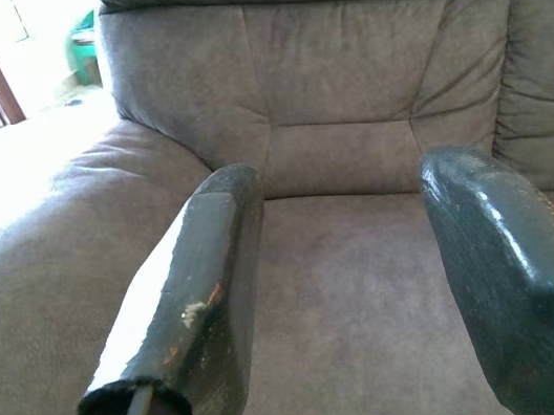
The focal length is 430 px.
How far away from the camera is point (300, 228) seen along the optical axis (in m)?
0.63

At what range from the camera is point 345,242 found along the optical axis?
0.59 meters

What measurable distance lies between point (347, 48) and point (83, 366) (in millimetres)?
542

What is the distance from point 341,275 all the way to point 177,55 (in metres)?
0.43

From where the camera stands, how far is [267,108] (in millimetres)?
674

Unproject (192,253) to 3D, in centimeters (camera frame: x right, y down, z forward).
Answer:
(-1.2, 0.7, 6.3)

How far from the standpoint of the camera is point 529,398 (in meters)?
0.06

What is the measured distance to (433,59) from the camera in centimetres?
63.5

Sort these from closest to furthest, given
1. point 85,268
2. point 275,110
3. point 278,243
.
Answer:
point 85,268 → point 278,243 → point 275,110

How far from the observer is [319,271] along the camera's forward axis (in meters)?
0.54

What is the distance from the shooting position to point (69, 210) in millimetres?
529

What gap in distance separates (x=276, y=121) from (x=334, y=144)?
0.330ft

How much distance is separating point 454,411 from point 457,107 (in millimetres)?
453

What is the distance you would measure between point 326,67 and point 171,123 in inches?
10.68

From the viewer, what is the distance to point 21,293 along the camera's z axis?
1.383 ft

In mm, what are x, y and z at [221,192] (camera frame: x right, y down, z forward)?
(-10, -3, 75)

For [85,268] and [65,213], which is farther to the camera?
[65,213]

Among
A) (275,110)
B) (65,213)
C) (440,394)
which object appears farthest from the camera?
(275,110)

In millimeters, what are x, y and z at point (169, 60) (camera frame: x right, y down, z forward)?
(-174, -239, 676)

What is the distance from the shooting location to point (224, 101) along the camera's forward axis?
67.7cm

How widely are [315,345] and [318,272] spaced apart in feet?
0.35

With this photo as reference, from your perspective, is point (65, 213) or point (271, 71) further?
point (271, 71)

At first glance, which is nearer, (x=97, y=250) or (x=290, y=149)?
(x=97, y=250)
